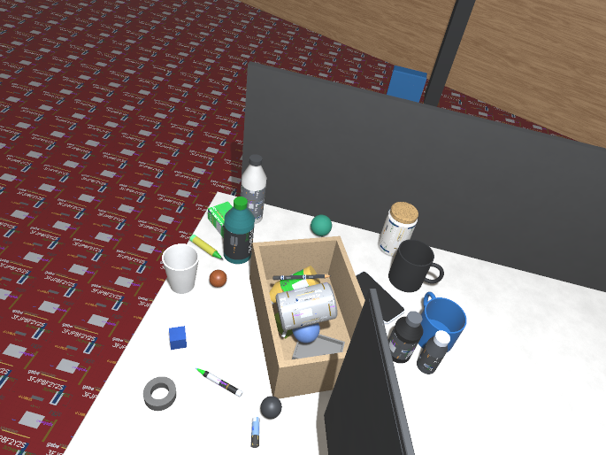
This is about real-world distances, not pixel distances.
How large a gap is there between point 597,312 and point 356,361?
2.916 ft

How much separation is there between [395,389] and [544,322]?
0.83 m

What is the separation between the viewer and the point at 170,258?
41.81 inches

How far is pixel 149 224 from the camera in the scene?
247.1cm

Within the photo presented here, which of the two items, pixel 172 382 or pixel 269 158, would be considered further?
pixel 269 158

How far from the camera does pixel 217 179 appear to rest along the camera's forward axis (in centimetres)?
278.9

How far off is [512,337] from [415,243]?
0.31 metres

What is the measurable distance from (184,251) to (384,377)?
2.195 feet

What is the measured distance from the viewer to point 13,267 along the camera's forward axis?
2179 millimetres

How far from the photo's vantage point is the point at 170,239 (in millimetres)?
2417

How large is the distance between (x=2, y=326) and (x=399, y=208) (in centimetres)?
169.6

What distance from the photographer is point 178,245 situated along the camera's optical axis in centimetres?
105.6

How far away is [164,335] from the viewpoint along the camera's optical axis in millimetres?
1001

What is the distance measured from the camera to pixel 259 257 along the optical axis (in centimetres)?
102.4

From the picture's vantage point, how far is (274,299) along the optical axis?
1.05m

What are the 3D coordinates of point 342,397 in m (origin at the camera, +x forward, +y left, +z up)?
(0.678, -0.055, -0.236)

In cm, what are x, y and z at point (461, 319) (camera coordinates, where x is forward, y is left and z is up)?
(104.6, -34.3, -19.8)

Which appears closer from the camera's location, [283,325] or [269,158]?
[283,325]

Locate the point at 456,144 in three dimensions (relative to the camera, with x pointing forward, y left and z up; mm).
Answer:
(1353, -431, 233)

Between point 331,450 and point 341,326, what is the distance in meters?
0.35
